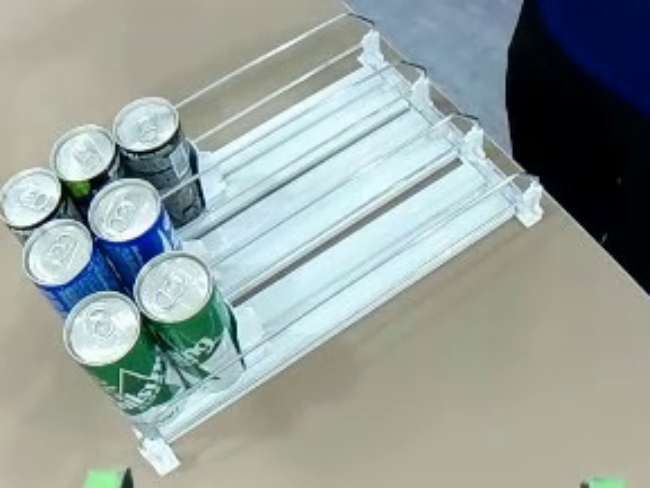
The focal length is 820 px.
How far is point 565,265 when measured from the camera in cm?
64.9

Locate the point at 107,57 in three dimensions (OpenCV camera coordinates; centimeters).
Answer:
(-22.9, -19.6, 81.9)

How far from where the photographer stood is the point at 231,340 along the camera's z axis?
0.58 m

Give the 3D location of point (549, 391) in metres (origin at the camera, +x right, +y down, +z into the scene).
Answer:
(0.171, 0.112, 0.596)

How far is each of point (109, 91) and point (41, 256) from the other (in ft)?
1.02

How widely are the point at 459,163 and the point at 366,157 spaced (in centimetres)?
8.2

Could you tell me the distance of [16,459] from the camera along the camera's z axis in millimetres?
606

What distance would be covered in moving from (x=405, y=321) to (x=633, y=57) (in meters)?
0.34

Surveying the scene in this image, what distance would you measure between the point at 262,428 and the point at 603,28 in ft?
1.59

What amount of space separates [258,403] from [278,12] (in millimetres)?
424

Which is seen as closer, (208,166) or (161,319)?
(161,319)

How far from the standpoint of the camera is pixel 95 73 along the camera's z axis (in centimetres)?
81.1

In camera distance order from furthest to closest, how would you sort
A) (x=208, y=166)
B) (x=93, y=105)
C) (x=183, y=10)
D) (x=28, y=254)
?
(x=183, y=10) → (x=93, y=105) → (x=208, y=166) → (x=28, y=254)

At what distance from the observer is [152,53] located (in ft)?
2.68

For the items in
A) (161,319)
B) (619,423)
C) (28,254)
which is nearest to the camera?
(161,319)

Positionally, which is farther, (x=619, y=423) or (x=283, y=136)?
(x=283, y=136)

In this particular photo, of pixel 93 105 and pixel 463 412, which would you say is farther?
pixel 93 105

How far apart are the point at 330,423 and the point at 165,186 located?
0.741 feet

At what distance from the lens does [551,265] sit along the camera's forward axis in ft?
2.13

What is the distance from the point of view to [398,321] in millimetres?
637

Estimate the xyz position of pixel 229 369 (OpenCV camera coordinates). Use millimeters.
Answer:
(-71, 93, 596)

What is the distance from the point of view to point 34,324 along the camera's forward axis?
2.186 feet

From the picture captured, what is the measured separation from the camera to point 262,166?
2.367 ft
